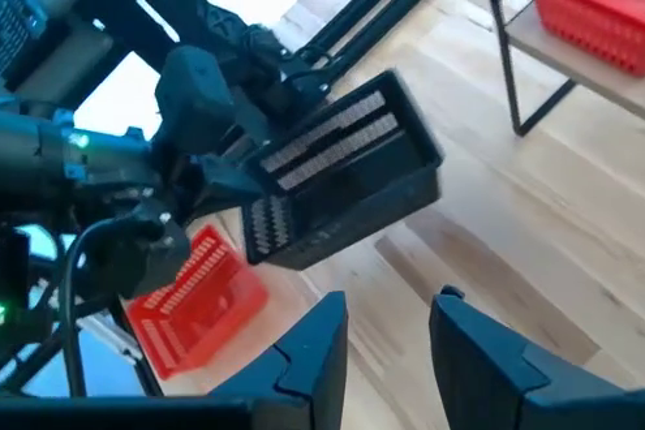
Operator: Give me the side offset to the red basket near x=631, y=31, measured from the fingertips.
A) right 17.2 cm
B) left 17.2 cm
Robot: A)
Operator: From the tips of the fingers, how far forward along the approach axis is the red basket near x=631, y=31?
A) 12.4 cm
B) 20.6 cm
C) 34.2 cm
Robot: B)
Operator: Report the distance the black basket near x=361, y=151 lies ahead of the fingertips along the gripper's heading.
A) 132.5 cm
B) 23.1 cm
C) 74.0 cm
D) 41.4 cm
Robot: B)
